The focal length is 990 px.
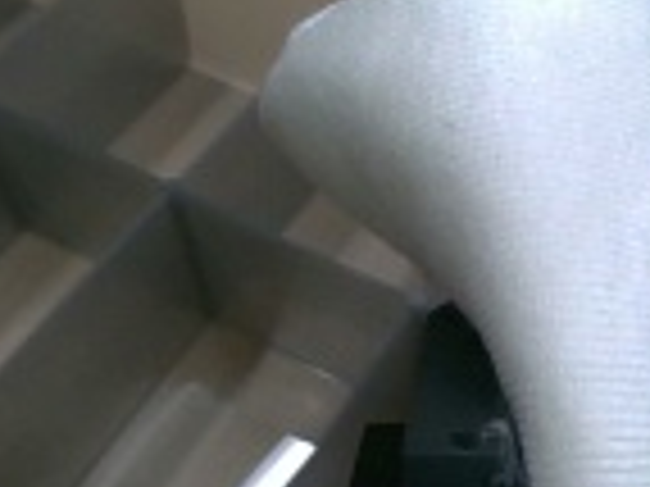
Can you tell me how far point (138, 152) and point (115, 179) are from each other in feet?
0.209

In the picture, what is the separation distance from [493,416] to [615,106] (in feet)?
0.100

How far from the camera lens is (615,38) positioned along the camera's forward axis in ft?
0.294

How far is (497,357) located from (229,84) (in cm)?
23.0

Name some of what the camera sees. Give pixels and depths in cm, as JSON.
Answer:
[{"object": "bunched white cloth", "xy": [602, 284], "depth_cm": 8.1}]

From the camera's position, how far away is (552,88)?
0.087 metres

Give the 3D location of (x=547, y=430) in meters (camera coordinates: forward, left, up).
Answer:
(0.079, -0.018, -0.015)

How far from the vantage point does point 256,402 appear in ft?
0.789

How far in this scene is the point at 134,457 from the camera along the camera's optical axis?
0.236 metres

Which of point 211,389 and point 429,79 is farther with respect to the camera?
point 211,389

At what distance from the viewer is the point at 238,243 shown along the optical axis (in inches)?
8.55

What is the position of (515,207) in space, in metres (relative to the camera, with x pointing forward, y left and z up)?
(0.084, -0.017, 0.003)

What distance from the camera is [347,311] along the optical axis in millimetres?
212

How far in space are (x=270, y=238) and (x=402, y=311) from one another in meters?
0.031

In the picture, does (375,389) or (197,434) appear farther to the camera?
(197,434)

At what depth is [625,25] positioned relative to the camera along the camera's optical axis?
3.57 inches

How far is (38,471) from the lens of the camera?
217 millimetres

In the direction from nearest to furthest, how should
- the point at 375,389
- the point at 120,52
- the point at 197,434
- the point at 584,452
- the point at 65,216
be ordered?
1. the point at 584,452
2. the point at 375,389
3. the point at 197,434
4. the point at 65,216
5. the point at 120,52
